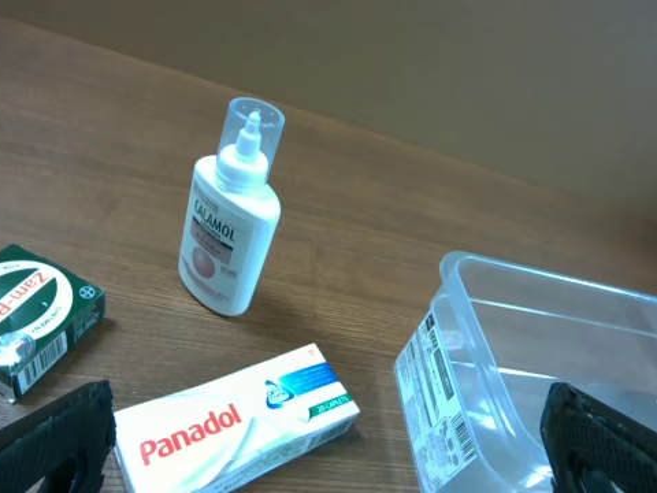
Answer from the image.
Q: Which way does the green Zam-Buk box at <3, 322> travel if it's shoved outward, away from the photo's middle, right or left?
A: left
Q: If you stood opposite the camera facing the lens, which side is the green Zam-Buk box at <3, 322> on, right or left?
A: right
